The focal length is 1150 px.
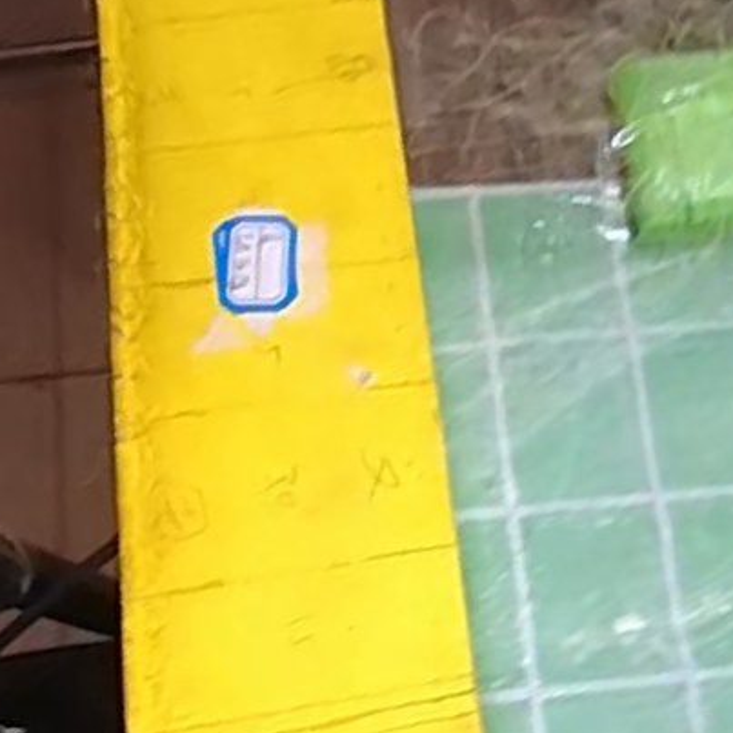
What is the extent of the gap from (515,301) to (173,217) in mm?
95

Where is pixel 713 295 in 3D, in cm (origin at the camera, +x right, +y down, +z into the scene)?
(9.6, -2.0, 31.3)

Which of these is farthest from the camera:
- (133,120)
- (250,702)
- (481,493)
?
(133,120)

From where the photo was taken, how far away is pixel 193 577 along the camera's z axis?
0.281 metres

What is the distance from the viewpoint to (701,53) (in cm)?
33.4

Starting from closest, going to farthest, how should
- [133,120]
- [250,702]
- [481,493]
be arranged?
1. [250,702]
2. [481,493]
3. [133,120]

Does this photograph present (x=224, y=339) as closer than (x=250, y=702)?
No

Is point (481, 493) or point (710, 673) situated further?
point (481, 493)

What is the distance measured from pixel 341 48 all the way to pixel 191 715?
0.189 meters

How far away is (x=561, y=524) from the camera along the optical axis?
0.291 m

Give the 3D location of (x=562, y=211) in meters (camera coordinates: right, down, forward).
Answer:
(0.056, -0.043, 0.327)

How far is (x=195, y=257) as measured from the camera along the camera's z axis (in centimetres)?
31.8

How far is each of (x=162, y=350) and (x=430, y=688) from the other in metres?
0.111

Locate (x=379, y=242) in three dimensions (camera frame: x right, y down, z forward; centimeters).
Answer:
(0.4, -3.3, 31.6)

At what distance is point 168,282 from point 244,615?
9.3 cm

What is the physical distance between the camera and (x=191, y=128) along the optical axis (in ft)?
1.103

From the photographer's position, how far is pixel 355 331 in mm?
305

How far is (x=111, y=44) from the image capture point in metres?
0.350

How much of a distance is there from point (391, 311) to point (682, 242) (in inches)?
3.31

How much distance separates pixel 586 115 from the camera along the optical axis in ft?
1.108

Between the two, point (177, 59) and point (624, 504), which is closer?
point (624, 504)

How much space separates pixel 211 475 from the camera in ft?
0.952

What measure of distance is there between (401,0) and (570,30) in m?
0.052
